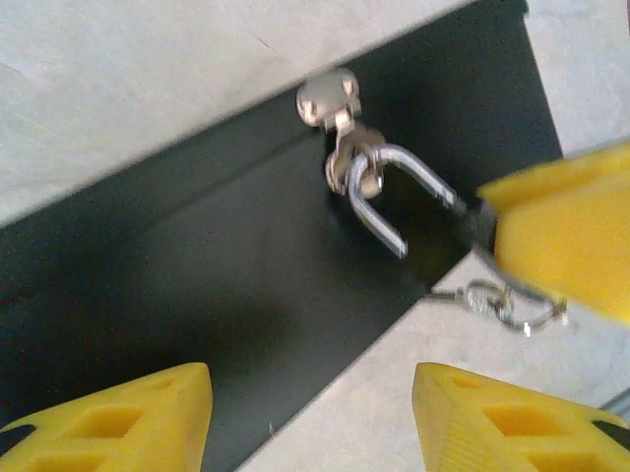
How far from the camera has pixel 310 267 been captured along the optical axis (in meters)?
0.123

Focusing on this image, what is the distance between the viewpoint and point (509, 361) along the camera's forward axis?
1.413 ft

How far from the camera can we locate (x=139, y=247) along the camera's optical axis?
9.9 centimetres

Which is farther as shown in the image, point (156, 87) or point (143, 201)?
point (156, 87)

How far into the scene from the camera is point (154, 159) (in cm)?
10.1

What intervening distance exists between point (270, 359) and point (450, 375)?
0.054 meters

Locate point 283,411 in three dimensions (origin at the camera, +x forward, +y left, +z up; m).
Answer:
(0.115, 0.008, -0.052)

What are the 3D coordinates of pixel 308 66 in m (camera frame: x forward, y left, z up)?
(0.316, 0.001, 0.141)

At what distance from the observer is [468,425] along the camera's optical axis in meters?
0.064

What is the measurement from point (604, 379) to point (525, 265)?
1.943 ft

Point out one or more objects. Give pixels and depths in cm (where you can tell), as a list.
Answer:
- key ring (501, 312)
- black box (197, 275): 10.7 cm

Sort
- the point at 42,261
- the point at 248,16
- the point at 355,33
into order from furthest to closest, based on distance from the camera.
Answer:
the point at 355,33, the point at 248,16, the point at 42,261

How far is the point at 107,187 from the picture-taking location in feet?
0.313

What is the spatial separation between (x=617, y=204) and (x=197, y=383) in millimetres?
94

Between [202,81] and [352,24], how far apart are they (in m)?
0.151

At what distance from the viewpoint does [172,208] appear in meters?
0.103

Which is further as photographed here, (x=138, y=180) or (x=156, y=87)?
(x=156, y=87)

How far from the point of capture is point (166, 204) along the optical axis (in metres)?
0.103
